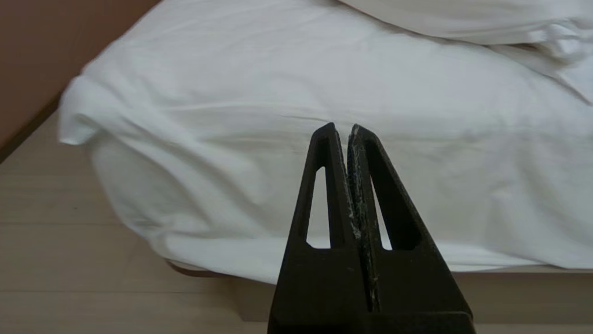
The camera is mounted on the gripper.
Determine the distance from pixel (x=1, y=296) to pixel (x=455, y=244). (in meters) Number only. 0.968
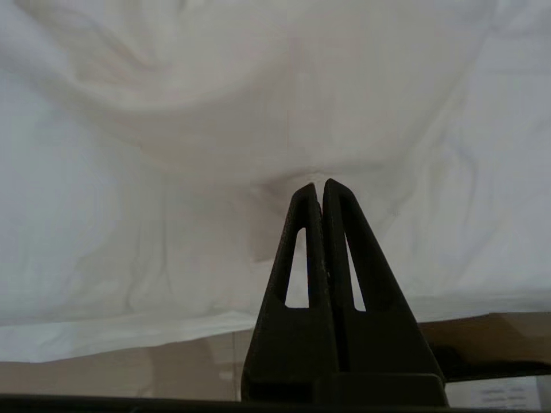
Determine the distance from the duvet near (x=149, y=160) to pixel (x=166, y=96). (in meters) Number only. 0.034
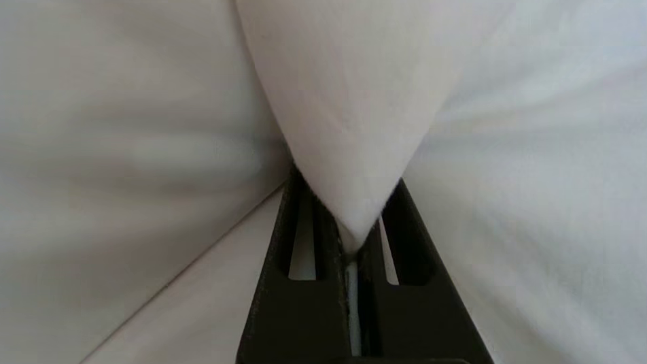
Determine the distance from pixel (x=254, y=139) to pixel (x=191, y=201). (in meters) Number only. 0.028
